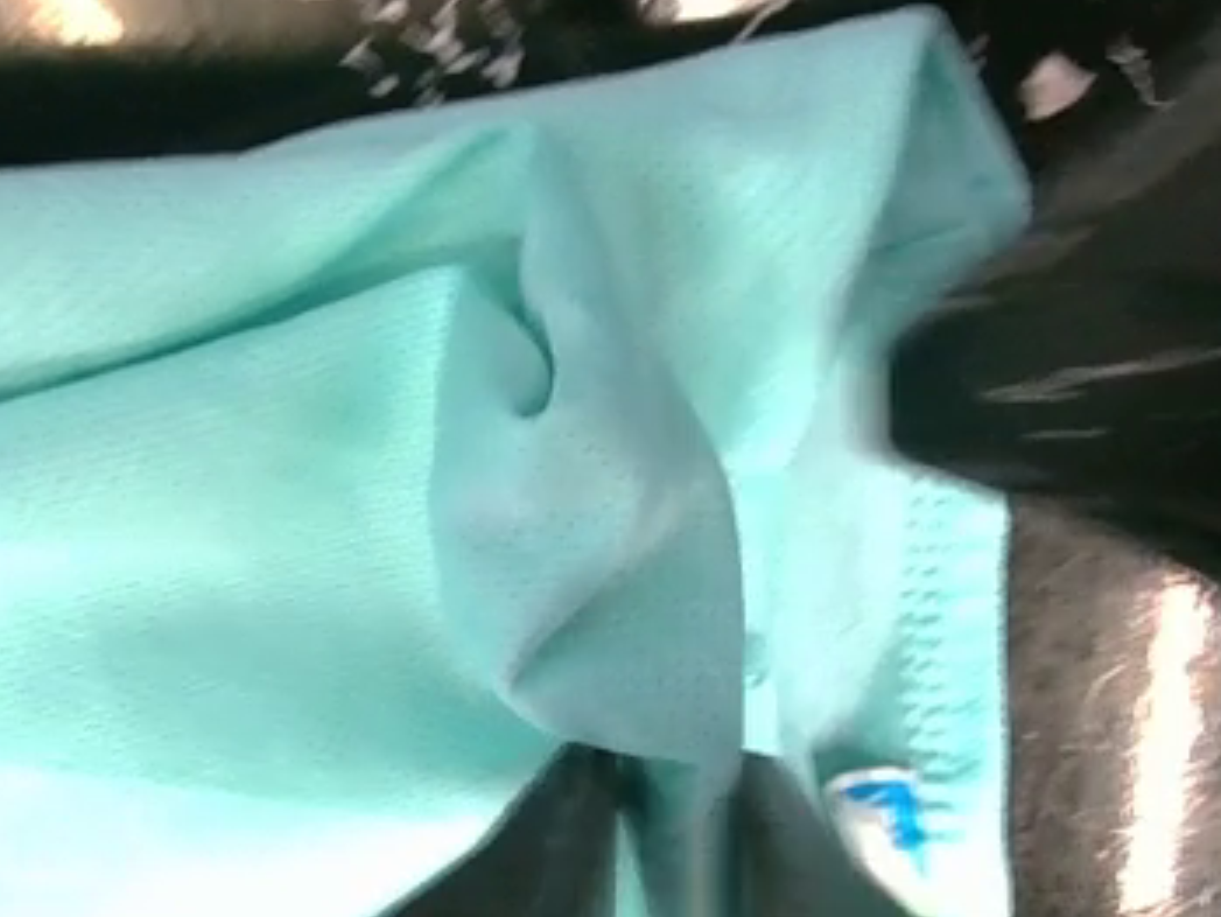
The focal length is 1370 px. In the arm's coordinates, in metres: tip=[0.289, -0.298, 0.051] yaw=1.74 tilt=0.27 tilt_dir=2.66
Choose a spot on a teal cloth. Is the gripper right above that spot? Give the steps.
Teal cloth: pixel (99, 565)
Spot straight below the gripper: (673, 781)
Offset right in the picture ~ -0.058 m
Offset up in the picture ~ 0.024 m
Picture right, in the arm's axes = (cos(yaw), sin(yaw)) = (cos(1.74), sin(1.74)) = (-0.168, 0.986)
Picture up, in the arm's axes = (-sin(yaw), cos(yaw)) = (-0.986, -0.168)
Move = offset right * picture right + offset up * picture up = -0.058 * (-0.168, 0.986) + 0.024 * (-0.986, -0.168) = (-0.014, -0.061) m
New position = tip + move = (0.289, -0.298) + (-0.014, -0.061) = (0.275, -0.359) m
Distance to move = sqrt((-0.014)**2 + (-0.061)**2) = 0.063 m
Lined up (within 0.02 m)? 0.063 >= 0.02, so no
